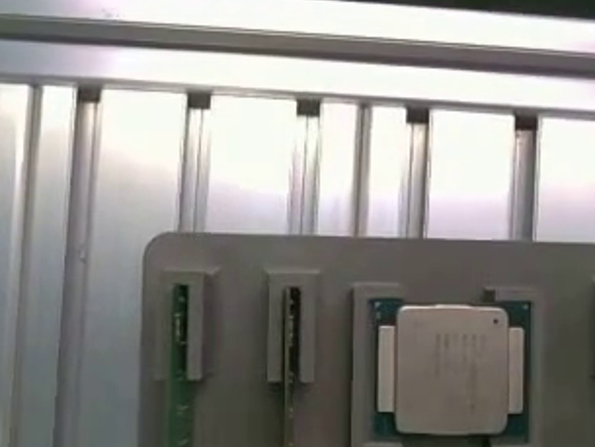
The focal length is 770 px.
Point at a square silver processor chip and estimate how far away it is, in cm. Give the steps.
Pixel: (449, 346)
Opposite edges: (452, 307), (452, 434)
Span in pixels = 434 − 307 = 127 px
Actual span ≈ 4.2 cm
Distance = focal length × actual span / span in pixels = 770 × 4.2 / 127 = 25.5 cm
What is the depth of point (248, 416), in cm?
26.5
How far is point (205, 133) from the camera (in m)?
0.28
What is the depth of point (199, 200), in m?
0.28
